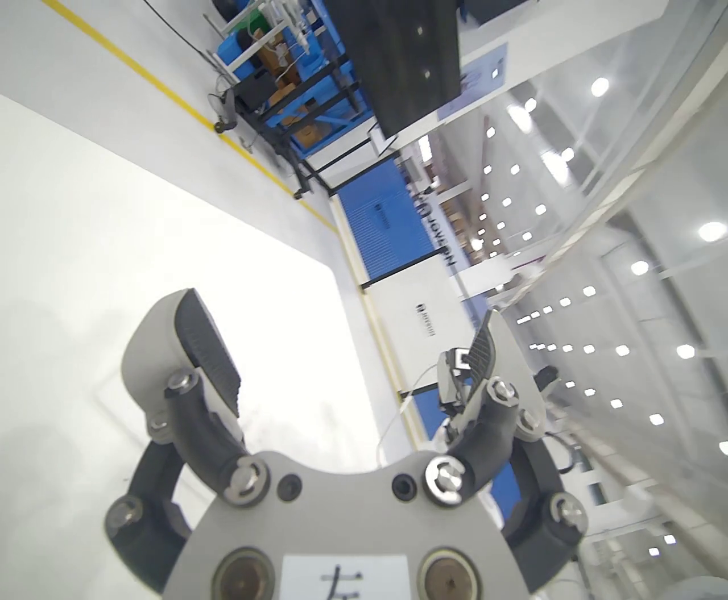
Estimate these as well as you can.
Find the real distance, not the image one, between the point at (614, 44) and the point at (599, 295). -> 16.0 feet.
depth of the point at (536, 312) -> 25.1 feet.
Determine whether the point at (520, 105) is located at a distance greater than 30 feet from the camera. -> Nope.
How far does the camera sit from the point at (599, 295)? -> 19.8 feet.
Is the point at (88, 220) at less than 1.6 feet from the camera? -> Yep.
